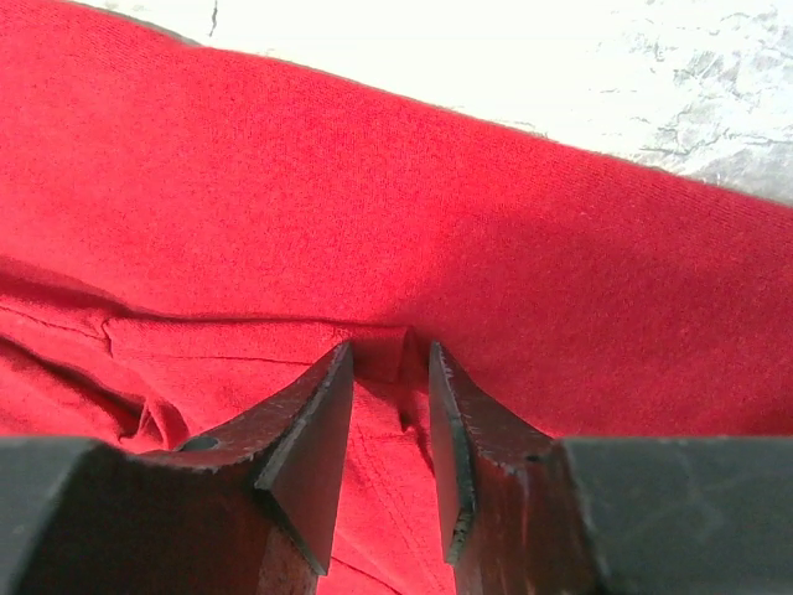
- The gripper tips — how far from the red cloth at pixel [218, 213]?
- 6.7 cm
